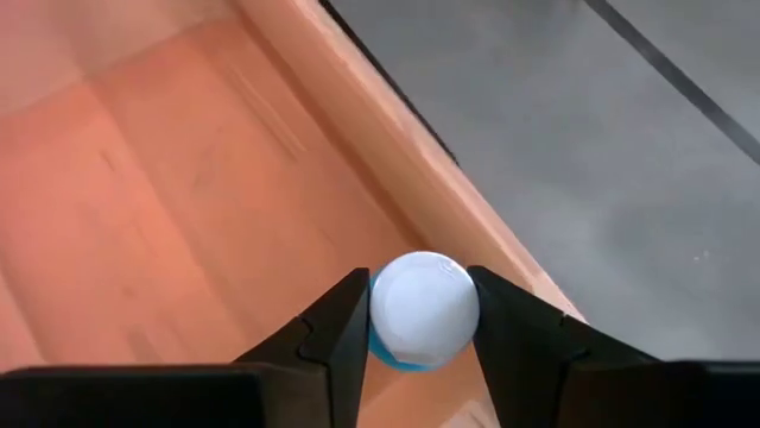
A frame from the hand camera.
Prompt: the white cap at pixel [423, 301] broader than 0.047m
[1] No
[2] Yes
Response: 1

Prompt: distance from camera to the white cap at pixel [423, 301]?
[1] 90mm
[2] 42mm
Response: 1

